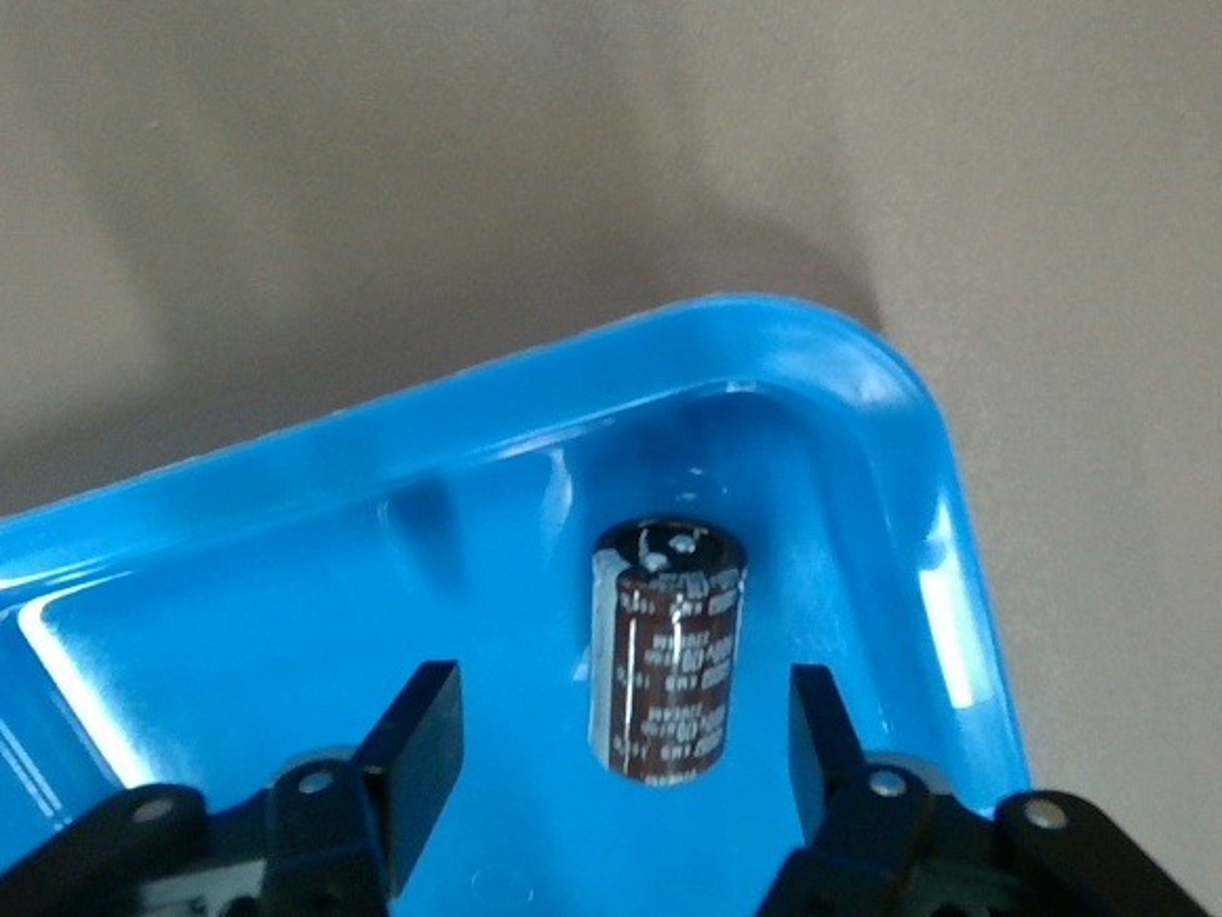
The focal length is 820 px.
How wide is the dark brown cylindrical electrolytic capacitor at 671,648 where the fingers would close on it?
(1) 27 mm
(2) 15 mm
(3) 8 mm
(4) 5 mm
1
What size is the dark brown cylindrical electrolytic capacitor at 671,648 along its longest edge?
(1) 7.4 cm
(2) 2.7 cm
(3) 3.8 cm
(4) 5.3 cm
4
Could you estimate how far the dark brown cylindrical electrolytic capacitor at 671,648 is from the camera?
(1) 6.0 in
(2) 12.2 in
1
